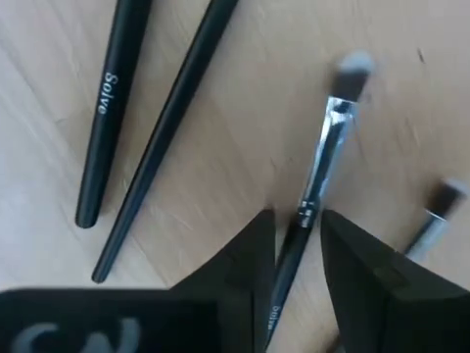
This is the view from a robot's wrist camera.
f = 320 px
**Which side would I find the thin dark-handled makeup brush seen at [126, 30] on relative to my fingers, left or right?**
left

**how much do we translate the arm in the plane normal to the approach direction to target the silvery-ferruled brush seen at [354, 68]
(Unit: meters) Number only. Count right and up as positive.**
[0.011, 0.053]

